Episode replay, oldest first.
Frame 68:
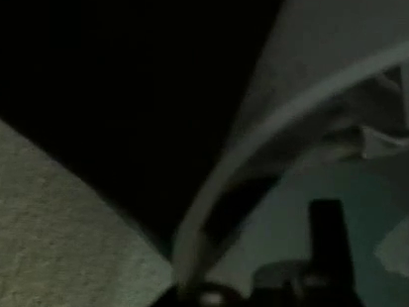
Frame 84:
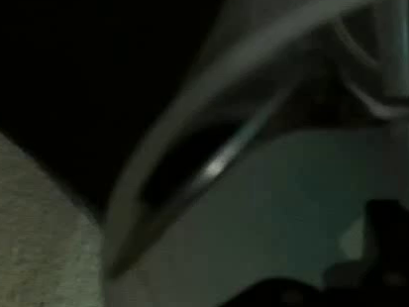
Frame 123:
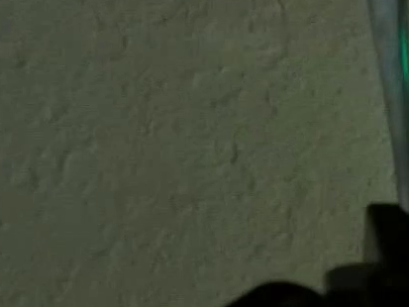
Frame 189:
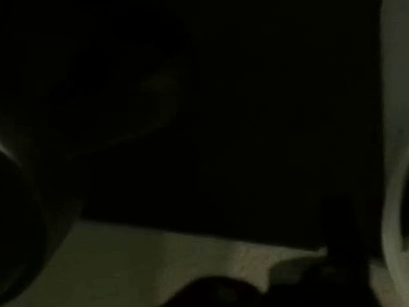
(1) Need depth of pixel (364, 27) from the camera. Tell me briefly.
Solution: About 27.6 cm.
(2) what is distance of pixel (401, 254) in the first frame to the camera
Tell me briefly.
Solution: 20.2 cm or so.
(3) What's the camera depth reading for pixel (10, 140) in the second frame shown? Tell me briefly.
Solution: Close to 25.3 cm.
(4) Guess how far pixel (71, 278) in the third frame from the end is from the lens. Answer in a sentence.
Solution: Its depth is about 24.4 cm.
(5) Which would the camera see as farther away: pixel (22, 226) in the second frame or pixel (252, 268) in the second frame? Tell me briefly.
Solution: Pixel (22, 226) in the second frame, by depth.
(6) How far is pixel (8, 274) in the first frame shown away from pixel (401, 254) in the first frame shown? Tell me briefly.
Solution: Around 12.5 cm.
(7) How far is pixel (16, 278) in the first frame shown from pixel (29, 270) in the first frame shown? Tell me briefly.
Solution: Close to 0.6 cm.
